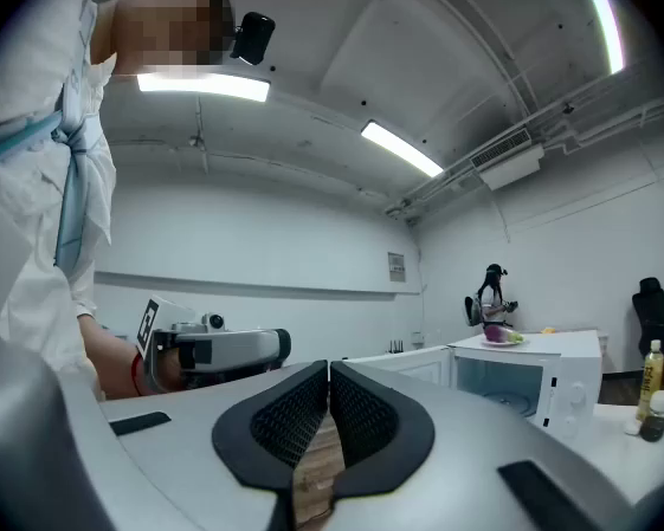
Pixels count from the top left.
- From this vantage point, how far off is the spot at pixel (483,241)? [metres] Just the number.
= 2.52
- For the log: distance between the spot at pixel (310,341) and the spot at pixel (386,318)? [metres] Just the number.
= 1.47
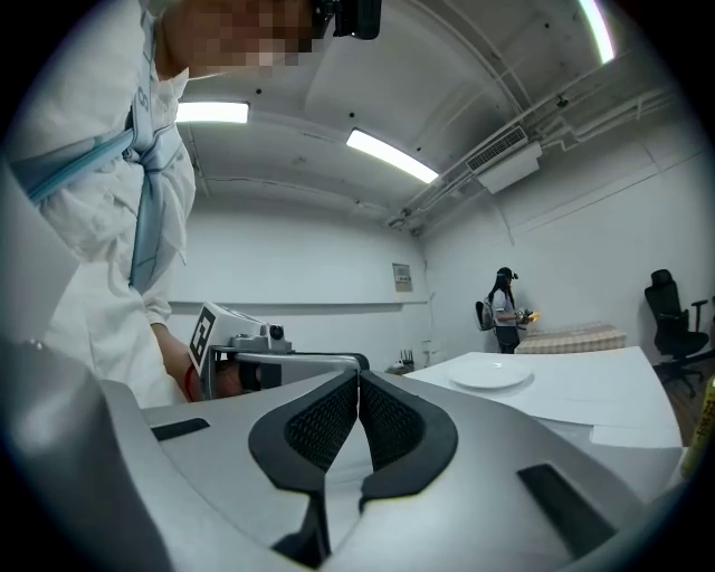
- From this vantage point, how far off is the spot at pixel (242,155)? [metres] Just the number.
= 1.67
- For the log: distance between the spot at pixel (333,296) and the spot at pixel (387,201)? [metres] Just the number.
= 1.97
